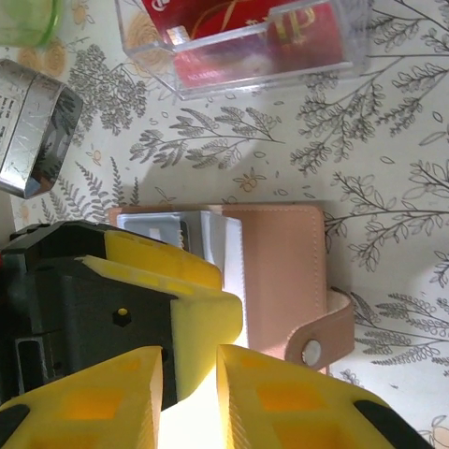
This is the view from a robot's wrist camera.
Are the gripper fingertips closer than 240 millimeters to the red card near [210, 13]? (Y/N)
Y
